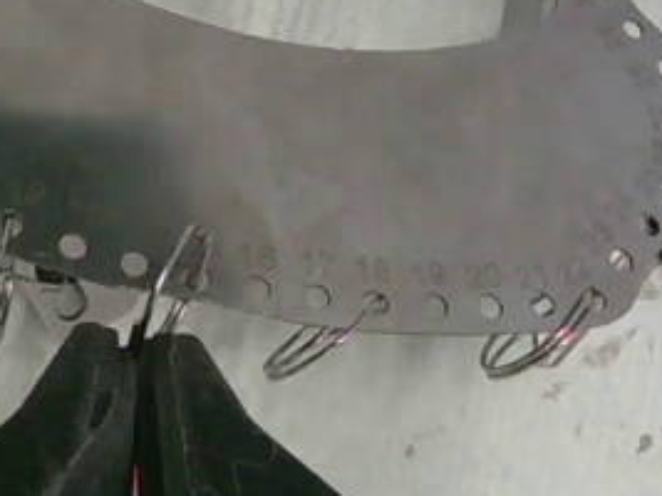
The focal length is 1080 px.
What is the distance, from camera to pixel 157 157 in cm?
18.1

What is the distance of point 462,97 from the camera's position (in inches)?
8.06

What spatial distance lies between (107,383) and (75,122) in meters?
0.070

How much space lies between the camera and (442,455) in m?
0.219

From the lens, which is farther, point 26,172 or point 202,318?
point 202,318

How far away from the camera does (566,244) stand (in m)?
0.201

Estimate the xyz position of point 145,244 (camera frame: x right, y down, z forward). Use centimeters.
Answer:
(-3.0, -0.1, 17.3)

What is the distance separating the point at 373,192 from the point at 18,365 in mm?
72

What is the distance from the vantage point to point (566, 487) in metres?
0.227

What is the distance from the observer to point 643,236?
0.684 feet

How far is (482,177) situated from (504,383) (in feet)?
0.151

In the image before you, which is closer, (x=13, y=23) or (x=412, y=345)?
(x=13, y=23)

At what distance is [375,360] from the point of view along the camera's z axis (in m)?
0.215

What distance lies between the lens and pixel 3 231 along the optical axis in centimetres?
16.5

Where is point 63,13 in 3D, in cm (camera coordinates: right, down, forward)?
(-4.8, -4.2, 18.6)

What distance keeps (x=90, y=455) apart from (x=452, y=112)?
12.2cm

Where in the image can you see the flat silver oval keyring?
(229, 152)

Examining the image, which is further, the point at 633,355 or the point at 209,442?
the point at 633,355
